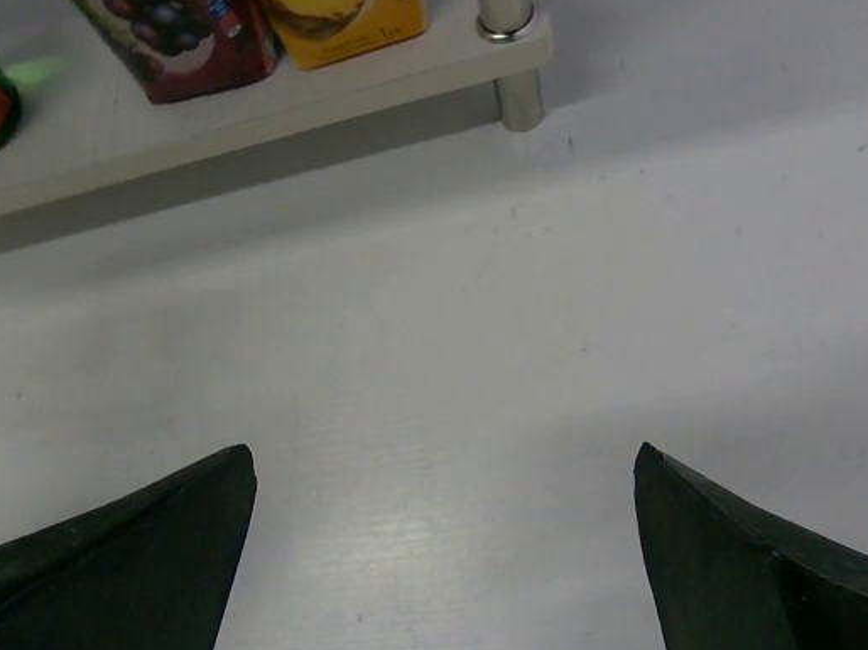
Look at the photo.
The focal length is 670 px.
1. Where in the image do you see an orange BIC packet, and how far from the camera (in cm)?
I can't spot any orange BIC packet.
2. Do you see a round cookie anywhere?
nope
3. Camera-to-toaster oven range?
I can't spot any toaster oven.
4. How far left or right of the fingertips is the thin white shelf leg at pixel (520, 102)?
Should be 3.3 cm right.
